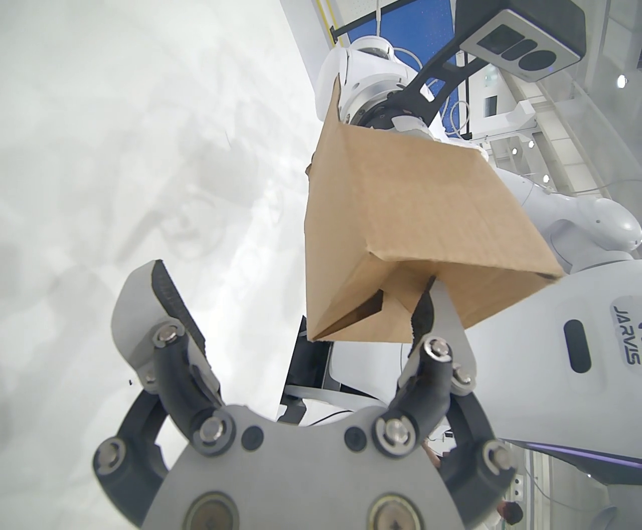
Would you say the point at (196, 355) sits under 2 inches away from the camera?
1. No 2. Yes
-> 1.
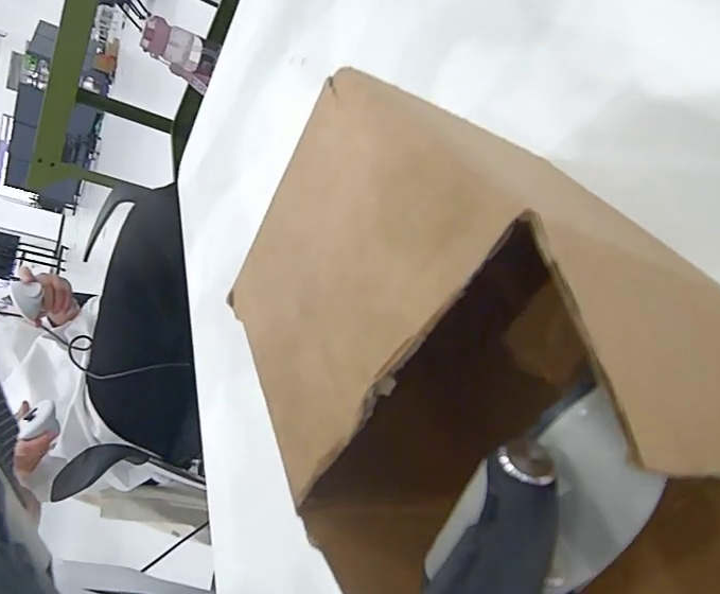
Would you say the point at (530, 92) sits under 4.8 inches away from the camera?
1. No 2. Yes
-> 1.
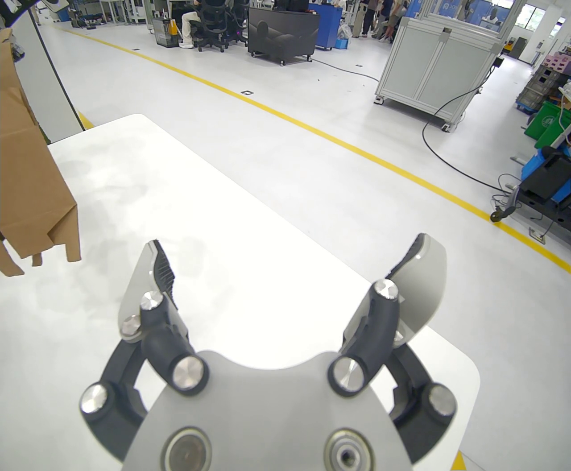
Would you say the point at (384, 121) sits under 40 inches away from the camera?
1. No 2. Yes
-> 1.
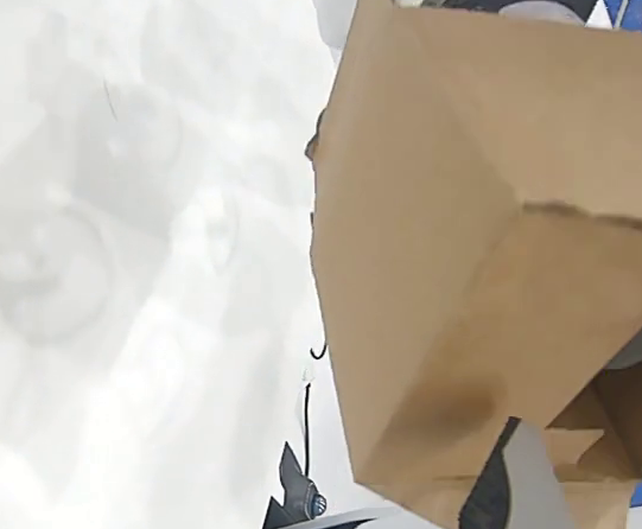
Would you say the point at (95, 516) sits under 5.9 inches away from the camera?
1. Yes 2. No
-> 2.
